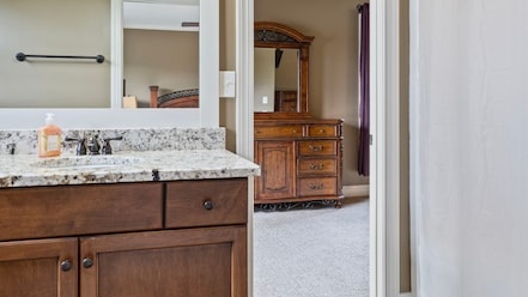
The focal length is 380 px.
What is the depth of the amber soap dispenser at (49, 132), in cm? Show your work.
Endpoints: (50, 112), (49, 157)
Actual span ≈ 16.6 cm
Apparent span = √((50 − 49)² + (157 − 112)²) = 45 px
Distance = focal length × actual span / apparent span = 380 × 16.6 / 45 = 140.2 cm
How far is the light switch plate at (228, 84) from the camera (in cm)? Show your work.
Endpoints: (227, 70), (227, 98)
Actual span ≈ 12.6 cm
Apparent span = 98 − 70 = 28 px
Distance = focal length × actual span / apparent span = 380 × 12.6 / 28 = 171.0 cm
